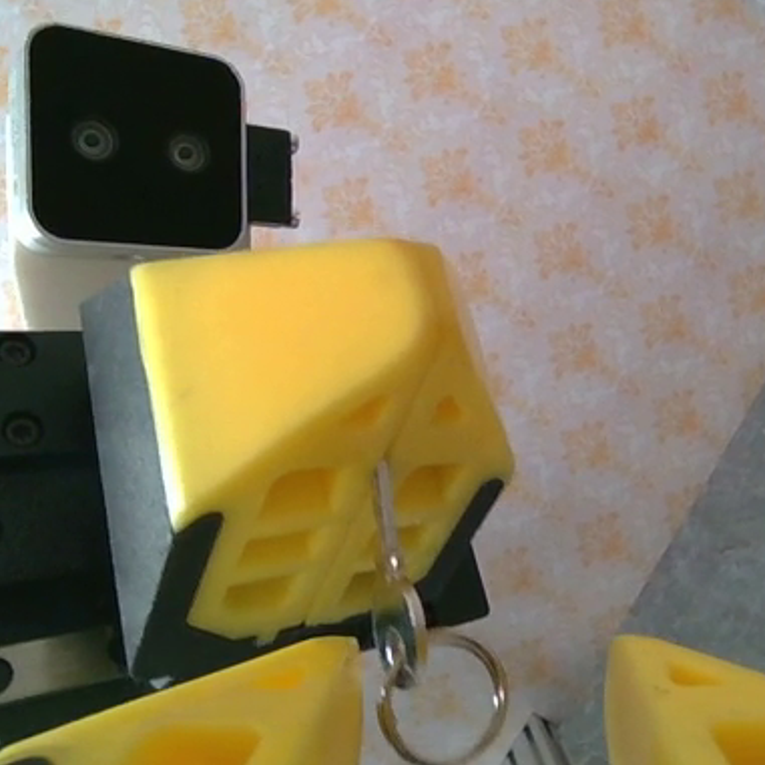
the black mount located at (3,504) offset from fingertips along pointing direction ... 3.8 centimeters
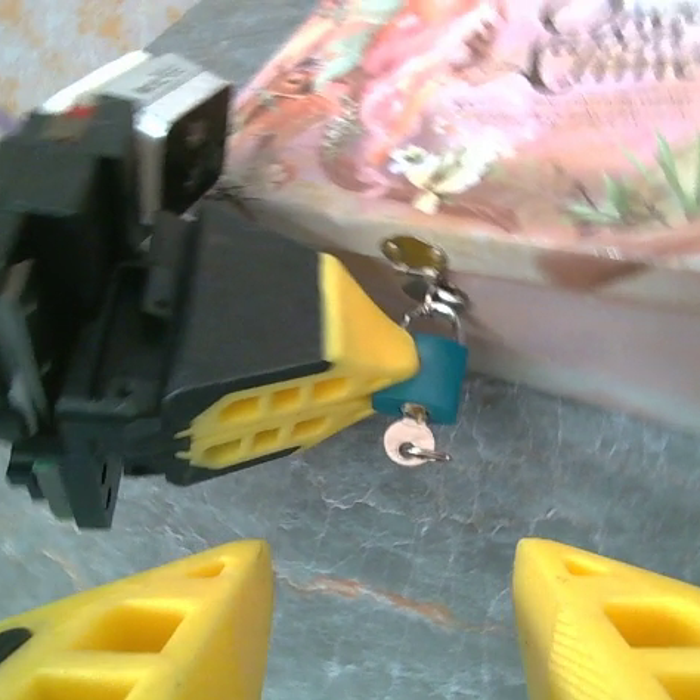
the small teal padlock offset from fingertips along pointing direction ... 7.6 centimeters
